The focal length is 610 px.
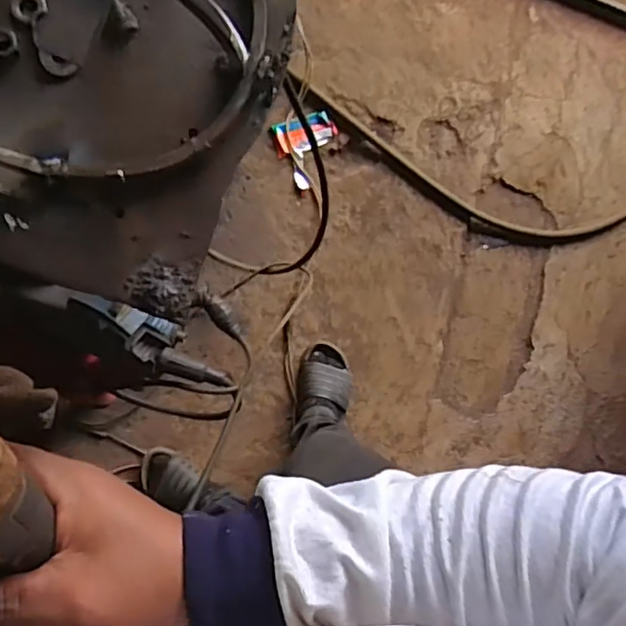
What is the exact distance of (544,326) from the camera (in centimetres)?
126.9

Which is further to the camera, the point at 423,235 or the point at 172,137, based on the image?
the point at 423,235

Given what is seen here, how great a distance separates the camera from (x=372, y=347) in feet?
4.010

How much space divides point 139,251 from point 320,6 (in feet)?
3.278

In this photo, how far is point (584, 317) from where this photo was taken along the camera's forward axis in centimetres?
127.1

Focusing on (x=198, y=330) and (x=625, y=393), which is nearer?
(x=198, y=330)

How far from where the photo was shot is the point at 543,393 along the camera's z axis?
1.254 m

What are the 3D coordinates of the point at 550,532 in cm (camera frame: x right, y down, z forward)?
(10.4, 9.6, 26.6)

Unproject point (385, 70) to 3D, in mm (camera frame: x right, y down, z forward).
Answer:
(140, -473, 1238)

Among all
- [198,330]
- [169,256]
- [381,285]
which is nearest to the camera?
[169,256]

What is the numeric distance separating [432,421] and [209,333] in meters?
0.480

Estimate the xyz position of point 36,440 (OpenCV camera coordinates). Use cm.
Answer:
(-48.7, 22.4, 103.8)

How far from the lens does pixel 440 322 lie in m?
1.245

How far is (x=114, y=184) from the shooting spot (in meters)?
0.413

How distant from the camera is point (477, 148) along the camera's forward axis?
49.46 inches

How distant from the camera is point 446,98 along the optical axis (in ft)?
4.120

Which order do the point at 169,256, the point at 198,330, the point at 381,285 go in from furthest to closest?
the point at 381,285
the point at 198,330
the point at 169,256

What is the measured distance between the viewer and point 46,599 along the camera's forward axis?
23.3cm

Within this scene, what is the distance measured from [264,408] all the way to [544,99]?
81.9 centimetres

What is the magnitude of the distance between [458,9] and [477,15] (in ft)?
0.125

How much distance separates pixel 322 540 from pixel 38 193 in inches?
11.77

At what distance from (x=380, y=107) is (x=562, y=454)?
78.5cm

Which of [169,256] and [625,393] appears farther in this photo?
[625,393]
